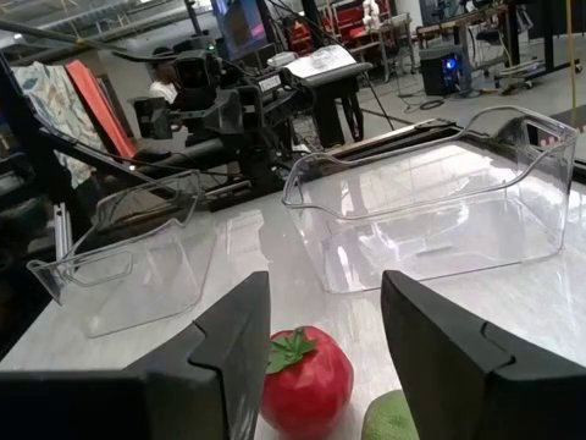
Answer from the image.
What move in the gripper's own frame would carry the fingertips to the green fruit? Measure in millimetres. No need to be exact.
right by 46, down by 116, forward by 68

